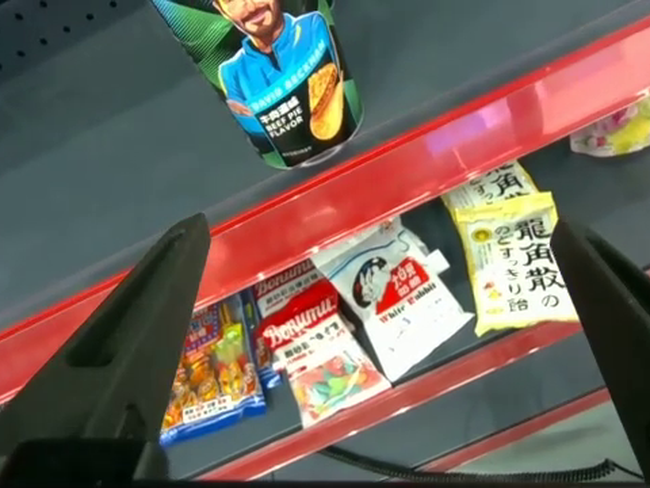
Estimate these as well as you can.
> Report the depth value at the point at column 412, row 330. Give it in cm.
58.2 centimetres
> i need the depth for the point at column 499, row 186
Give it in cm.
64.8 centimetres
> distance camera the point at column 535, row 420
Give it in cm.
85.8 centimetres
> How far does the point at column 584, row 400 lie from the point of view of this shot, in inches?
33.1 inches
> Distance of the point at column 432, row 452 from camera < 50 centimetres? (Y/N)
N
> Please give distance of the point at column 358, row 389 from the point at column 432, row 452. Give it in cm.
40.8 centimetres
